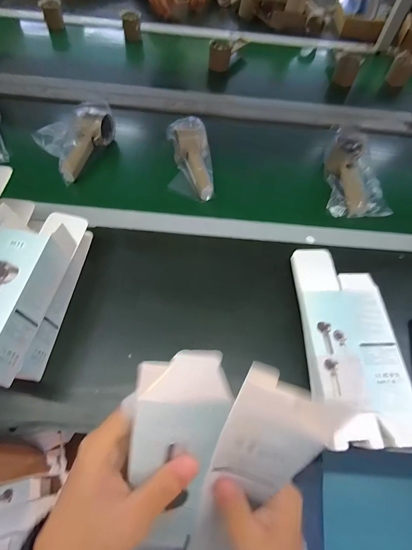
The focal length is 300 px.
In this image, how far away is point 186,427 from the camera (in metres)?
0.188

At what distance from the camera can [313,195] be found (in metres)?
0.789

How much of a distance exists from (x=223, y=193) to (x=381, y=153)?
39.5 cm

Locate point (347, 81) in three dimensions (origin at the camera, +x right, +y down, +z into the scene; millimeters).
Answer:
(367, -501, 772)

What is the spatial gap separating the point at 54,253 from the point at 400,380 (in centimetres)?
45.8

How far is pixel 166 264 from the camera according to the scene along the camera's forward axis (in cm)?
47.6

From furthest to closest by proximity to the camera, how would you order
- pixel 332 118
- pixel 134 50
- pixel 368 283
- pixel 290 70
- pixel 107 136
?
pixel 290 70 → pixel 134 50 → pixel 332 118 → pixel 107 136 → pixel 368 283

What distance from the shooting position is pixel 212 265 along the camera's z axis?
48.3 cm

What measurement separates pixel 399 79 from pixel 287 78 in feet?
1.178

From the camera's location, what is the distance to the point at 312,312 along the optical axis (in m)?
0.416

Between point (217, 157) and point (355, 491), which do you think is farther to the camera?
point (355, 491)

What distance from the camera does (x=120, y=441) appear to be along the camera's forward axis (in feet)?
0.644

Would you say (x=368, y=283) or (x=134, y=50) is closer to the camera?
(x=368, y=283)

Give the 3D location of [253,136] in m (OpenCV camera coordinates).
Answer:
(0.125, -0.367, 0.790)

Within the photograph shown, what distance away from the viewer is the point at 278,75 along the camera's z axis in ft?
3.351

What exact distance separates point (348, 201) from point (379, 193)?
5.4 cm

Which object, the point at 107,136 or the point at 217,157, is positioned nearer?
the point at 107,136

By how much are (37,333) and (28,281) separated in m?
0.071

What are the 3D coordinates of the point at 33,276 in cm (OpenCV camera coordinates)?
(-19.0, 0.2, 32.9)

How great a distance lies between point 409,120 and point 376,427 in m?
0.728

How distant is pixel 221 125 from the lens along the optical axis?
2.546 feet

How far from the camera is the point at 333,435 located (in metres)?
0.347

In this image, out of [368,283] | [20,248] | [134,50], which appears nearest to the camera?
[20,248]
